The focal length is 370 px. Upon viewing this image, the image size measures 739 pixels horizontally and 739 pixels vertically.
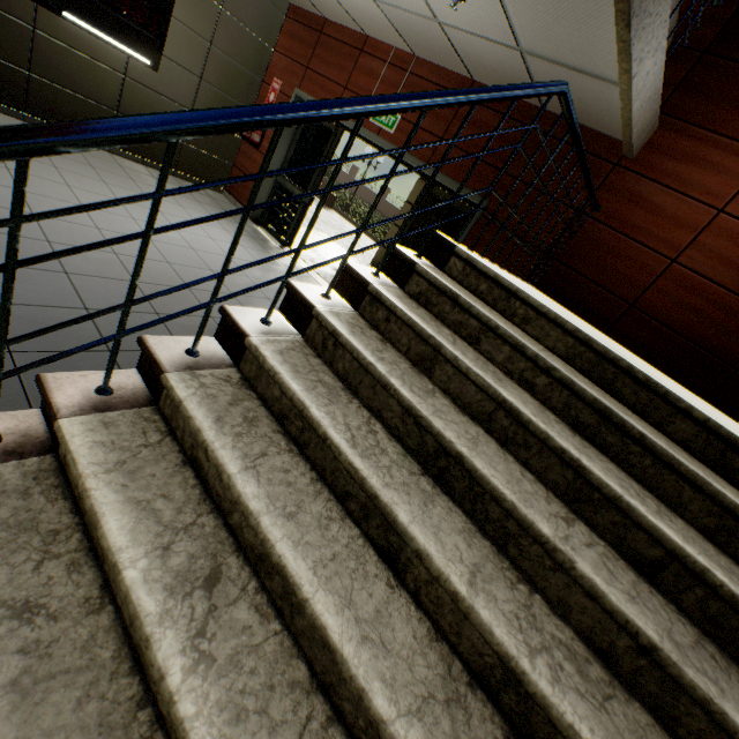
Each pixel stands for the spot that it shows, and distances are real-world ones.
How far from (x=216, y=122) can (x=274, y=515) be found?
1140mm

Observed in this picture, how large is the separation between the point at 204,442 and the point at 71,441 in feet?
1.32

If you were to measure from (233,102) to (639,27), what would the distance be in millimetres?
6482

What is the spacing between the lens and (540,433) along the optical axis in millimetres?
1430

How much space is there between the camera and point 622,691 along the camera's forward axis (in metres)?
1.06

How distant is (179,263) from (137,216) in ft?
3.58

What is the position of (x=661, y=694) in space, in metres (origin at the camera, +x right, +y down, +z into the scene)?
(0.82, 0.91, 1.04)

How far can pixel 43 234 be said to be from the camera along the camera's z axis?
10.5 feet

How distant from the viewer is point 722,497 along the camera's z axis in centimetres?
135

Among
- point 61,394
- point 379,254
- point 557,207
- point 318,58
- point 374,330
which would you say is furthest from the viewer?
point 379,254

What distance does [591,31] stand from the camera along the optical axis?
8.14ft

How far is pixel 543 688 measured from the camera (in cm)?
93

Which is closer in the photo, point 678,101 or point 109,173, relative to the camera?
point 678,101

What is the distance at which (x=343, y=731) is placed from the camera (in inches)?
37.1

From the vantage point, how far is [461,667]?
3.45ft

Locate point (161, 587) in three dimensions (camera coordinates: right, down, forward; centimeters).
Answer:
(-56, 58, 99)

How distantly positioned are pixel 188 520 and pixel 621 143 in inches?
188

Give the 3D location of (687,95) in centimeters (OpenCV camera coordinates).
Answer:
(289, -249, 335)

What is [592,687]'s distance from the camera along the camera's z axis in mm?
1013

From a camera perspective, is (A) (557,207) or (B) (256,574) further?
(A) (557,207)

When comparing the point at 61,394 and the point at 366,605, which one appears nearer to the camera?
the point at 366,605

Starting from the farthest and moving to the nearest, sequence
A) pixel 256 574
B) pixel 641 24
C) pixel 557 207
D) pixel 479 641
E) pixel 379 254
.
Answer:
pixel 379 254
pixel 557 207
pixel 641 24
pixel 256 574
pixel 479 641

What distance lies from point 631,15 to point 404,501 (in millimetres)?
2853
